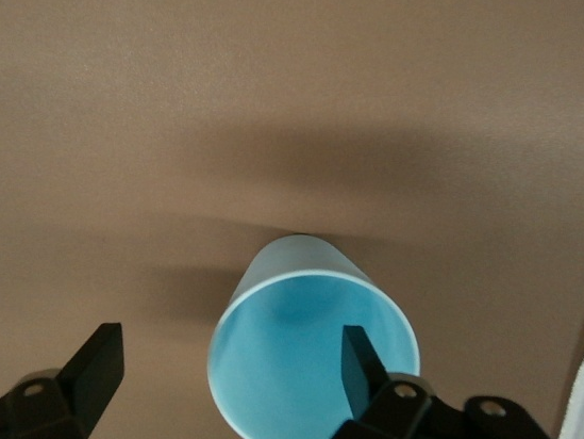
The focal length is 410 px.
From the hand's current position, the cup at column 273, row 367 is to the right.
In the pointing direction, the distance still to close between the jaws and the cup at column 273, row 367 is 2.6 cm.
